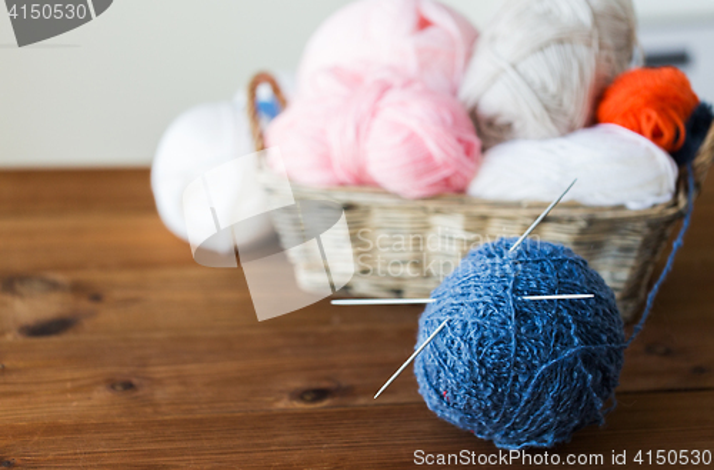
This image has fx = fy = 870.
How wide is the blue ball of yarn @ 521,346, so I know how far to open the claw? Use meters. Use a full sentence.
The breadth of the blue ball of yarn @ 521,346 is about 0.151 m.

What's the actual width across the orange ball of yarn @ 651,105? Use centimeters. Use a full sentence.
In reality, the orange ball of yarn @ 651,105 is 8.0 cm wide.

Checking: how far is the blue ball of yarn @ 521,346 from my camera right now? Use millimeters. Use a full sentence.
The distance from the camera to the blue ball of yarn @ 521,346 is 616 mm.

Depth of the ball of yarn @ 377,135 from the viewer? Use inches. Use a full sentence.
Looking through the camera, the ball of yarn @ 377,135 is about 30.5 in away.

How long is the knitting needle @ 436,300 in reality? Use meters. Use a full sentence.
In real life, the knitting needle @ 436,300 is about 0.200 m long.

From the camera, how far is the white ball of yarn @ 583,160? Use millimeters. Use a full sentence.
Along the camera's viewing axis, the white ball of yarn @ 583,160 is 756 mm out.

